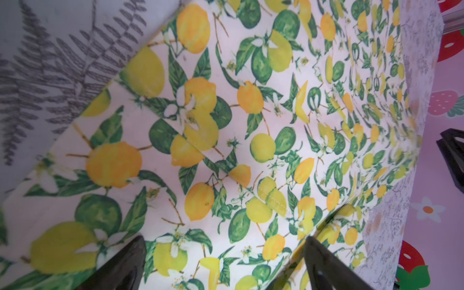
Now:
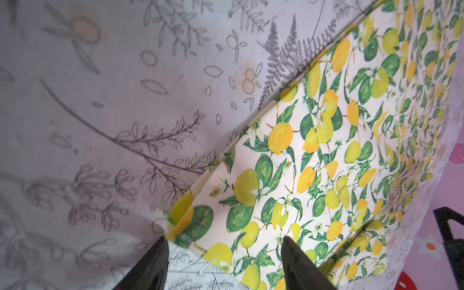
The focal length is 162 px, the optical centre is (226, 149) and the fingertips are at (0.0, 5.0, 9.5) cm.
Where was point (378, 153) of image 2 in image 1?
[306, 139]
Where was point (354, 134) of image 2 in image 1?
[257, 125]
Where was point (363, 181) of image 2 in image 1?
[300, 176]
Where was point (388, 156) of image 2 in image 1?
[326, 137]
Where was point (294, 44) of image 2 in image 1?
[49, 46]
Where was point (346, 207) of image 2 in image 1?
[284, 214]
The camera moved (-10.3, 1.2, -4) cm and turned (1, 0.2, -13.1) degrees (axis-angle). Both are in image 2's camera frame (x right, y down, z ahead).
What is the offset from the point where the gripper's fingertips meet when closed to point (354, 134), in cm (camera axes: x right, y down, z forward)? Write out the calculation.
Match in image 1: (257, 125)
Lens distortion: small
Corrected for the turn = (257, 125) rotated by (-1, -0.2, 13.1) degrees = (261, 135)
Disparity in x = 261 - 354 = -93 px
Pixels from centre = 261 - 226 = 35 px
Depth = (focal length * move right - pixels from centre * move ahead) / disparity = (162 * (-10.3) - 35 * (-4)) / (-93) = (-1668.6 - (-140)) / (-93) = -1528.6 / (-93) = 16.4 cm
Right of the camera = (x - centre x) * depth / focal length = (354 - 226) * 16.4 / 162 = 13.0 cm
Down from the camera = (y - centre y) * depth / focal length = (134 - 149) * 16.4 / 162 = -1.5 cm
Offset = (right, down, depth) - fingertips = (13.0, -1.5, 16.4) - (0.0, 5.0, 9.5) = (13.0, -6.5, 6.9) cm
Between the fingers? no
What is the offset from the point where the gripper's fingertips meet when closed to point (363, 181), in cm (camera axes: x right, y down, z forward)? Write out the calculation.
Match in image 1: (300, 176)
Lens distortion: small
Corrected for the turn = (300, 176) rotated by (-1, -0.2, 13.1) degrees = (291, 195)
Disparity in x = 291 - 363 = -72 px
Pixels from centre = 291 - 226 = 65 px
Depth = (focal length * move right - pixels from centre * move ahead) / disparity = (162 * (-10.3) - 65 * (-4)) / (-72) = (-1668.6 - (-260)) / (-72) = -1408.6 / (-72) = 19.6 cm
Right of the camera ~ 16.6 cm
Down from the camera ~ 3.6 cm
Offset = (right, down, depth) - fingertips = (16.6, 3.6, 19.6) - (0.0, 5.0, 9.5) = (16.6, -1.4, 10.1) cm
Between the fingers? no
